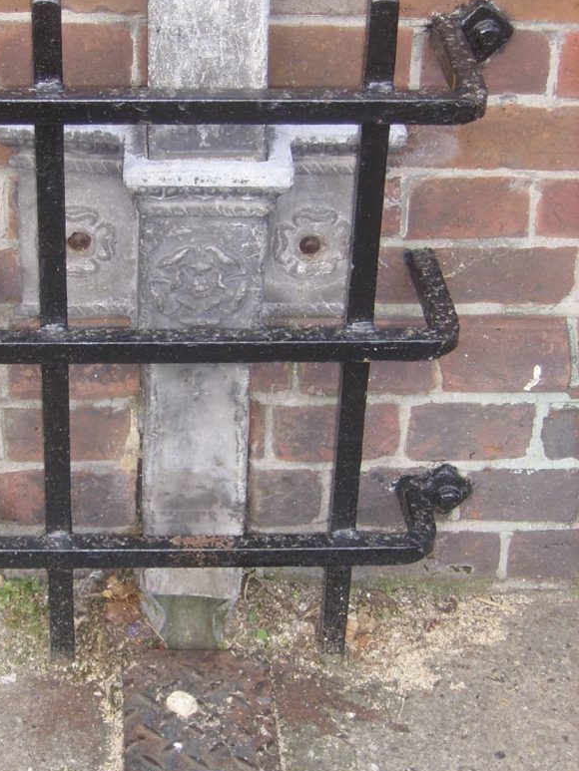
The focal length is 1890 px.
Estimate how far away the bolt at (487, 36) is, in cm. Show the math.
Edges: (484, 18), (492, 51)
True span ~ 2.8 cm
Span in pixels = sqrt((492 - 484)**2 + (51 - 18)**2) = 34 px
Depth = focal length * true span / span in pixels = 1890 * 2.8 / 34 = 155.6 cm
